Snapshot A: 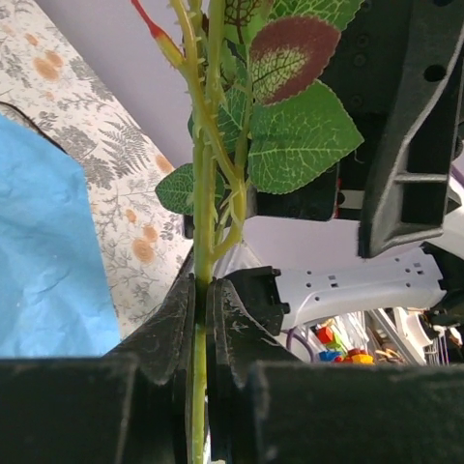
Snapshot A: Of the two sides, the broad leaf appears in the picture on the right.
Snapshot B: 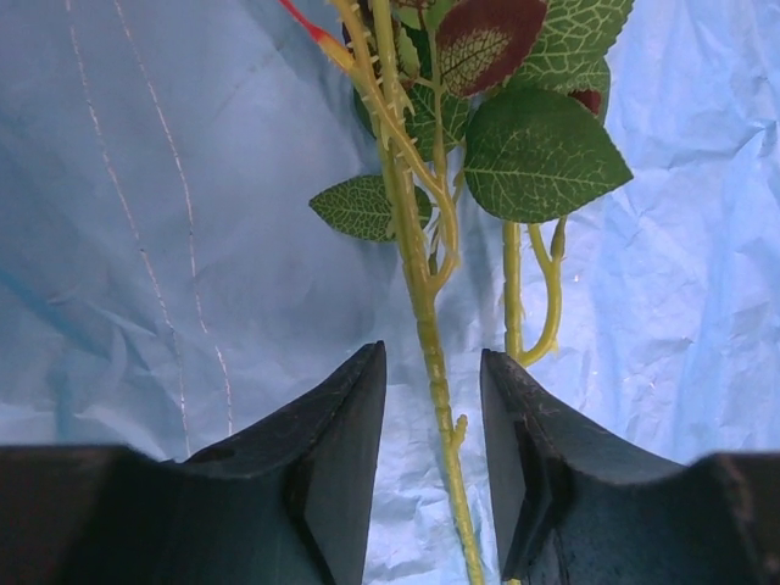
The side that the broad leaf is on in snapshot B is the right.
